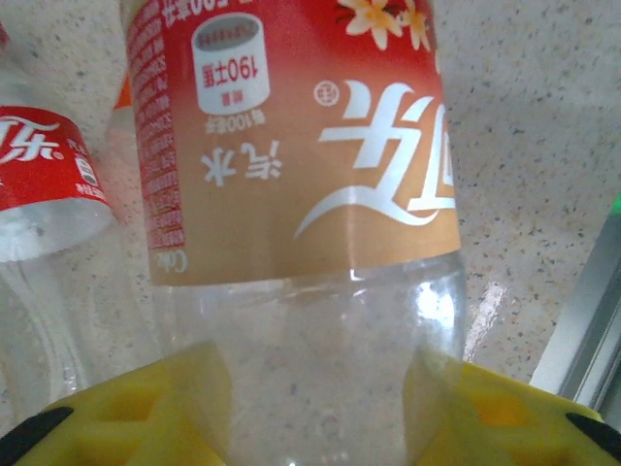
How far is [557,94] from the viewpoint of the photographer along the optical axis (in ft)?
0.66

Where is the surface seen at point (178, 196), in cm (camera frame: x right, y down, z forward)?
(-2.2, -0.6, 6.2)

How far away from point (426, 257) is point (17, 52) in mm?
268

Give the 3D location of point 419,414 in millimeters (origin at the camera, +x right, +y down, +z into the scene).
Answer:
(18, 30, 62)

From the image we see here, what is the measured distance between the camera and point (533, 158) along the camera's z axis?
0.644ft

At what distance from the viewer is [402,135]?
61mm

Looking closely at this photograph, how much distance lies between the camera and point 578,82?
20.1 centimetres

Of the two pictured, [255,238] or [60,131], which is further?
[60,131]

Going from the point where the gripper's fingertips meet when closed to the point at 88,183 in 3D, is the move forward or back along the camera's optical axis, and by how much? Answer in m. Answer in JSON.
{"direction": "forward", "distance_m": 0.072}

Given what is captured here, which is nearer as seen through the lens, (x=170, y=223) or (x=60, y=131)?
(x=170, y=223)

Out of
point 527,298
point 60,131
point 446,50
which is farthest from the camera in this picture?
point 446,50

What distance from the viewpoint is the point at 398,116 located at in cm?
6.1

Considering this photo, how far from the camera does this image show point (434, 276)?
0.213ft

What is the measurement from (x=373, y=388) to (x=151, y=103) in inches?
2.36

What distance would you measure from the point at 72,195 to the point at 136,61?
0.368 ft

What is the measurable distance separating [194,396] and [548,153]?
0.21m

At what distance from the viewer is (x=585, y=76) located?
20.2 centimetres

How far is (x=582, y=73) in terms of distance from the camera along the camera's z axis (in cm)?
20.2

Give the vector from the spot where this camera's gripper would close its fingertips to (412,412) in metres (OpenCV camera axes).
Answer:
(0.015, -0.005, -0.032)

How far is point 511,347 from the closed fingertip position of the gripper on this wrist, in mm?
135

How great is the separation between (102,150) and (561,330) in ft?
0.86

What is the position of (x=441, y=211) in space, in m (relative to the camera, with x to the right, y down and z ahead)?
(0.023, -0.004, 0.067)

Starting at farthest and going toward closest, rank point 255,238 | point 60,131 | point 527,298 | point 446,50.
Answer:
point 446,50, point 527,298, point 60,131, point 255,238

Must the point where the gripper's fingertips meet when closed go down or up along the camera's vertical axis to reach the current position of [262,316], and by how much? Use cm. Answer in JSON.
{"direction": "up", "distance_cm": 2.1}

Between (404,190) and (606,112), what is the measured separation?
20.6 cm

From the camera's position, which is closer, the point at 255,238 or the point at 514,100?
the point at 255,238

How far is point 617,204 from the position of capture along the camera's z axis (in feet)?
0.65
